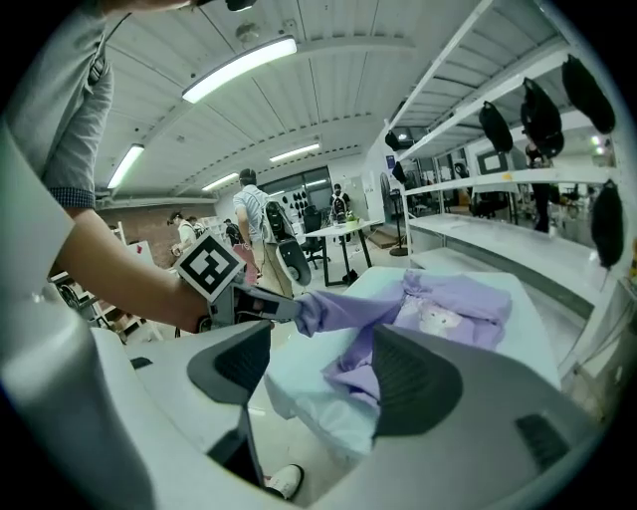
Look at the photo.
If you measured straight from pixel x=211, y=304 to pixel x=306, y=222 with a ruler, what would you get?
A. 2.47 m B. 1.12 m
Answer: A
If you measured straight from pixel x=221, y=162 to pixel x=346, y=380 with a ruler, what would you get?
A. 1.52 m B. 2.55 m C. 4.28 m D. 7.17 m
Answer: C
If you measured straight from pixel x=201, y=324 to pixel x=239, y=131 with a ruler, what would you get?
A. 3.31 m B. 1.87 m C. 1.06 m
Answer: A
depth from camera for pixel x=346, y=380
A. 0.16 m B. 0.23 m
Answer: B
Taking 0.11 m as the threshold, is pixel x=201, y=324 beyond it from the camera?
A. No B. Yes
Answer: B
